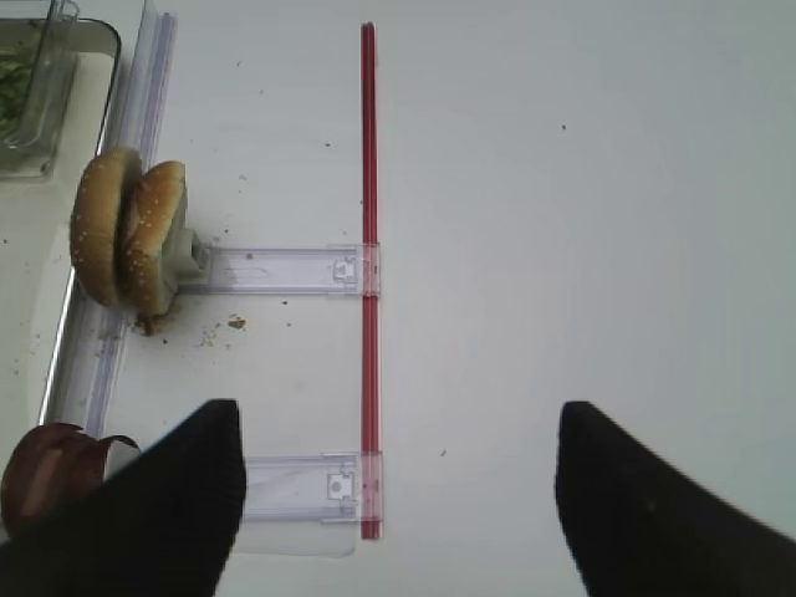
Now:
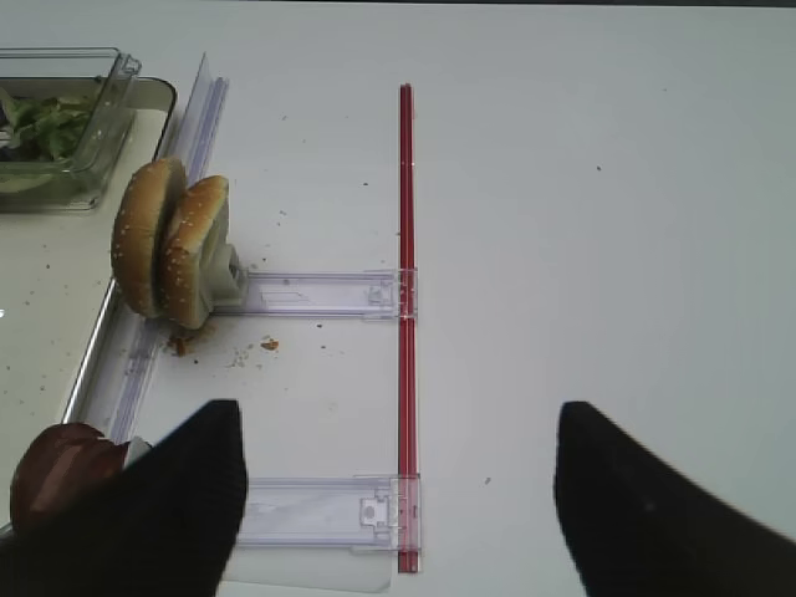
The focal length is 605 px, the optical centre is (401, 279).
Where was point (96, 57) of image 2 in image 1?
[30, 2]
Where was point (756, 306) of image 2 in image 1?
[701, 278]
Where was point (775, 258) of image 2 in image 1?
[725, 227]
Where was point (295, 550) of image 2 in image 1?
[269, 522]
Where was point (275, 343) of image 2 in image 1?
[242, 322]
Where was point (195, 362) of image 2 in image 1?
[165, 342]
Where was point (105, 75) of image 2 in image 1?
[41, 18]
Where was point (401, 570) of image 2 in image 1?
[364, 537]
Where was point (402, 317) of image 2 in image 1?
[365, 295]
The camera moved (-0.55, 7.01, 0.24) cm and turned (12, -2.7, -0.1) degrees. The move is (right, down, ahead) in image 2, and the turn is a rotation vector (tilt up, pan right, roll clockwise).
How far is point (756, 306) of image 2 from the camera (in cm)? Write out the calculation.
In image 1: (701, 278)
Lens distortion: small
Corrected for the turn = (701, 278) rotated by (-12, 2.7, 0.1) degrees = (745, 409)
Parallax in y = 409 - 306 = 103 px
Pixels from centre = 409 - 279 = 130 px
Depth = (focal length × move down - pixels from centre × move ahead) / parallax = (605 × 7.01 - 130 × 0.24) / 103 = (4241.05 - 31.2) / 103 = 4209.85 / 103 = 40.9 cm
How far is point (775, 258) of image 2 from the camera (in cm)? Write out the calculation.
In image 1: (725, 227)
Lens distortion: small
Corrected for the turn = (725, 227) rotated by (-12, 2.7, 0.1) degrees = (764, 355)
Parallax in y = 355 - 258 = 97 px
Pixels from centre = 355 - 279 = 76 px
Depth = (focal length × move down - pixels from centre × move ahead) / parallax = (605 × 7.01 - 76 × 0.24) / 97 = (4241.05 - 18.24) / 97 = 4222.81 / 97 = 43.5 cm
